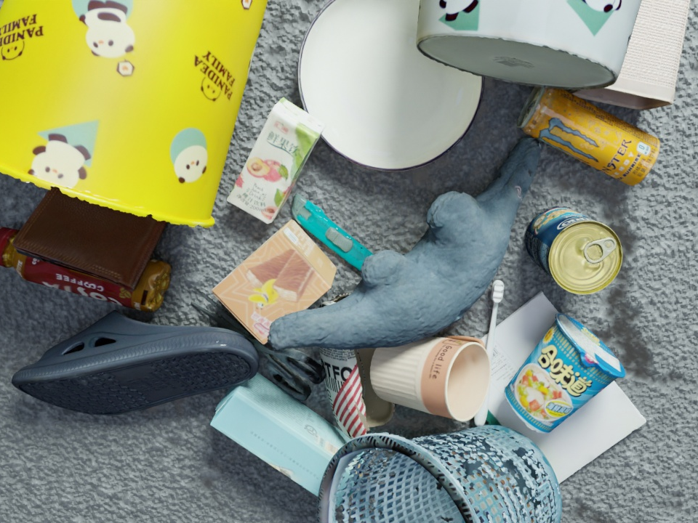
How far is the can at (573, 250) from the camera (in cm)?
71.2
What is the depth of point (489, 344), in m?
0.761
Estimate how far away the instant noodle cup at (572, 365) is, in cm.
74.1
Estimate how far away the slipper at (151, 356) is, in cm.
72.1
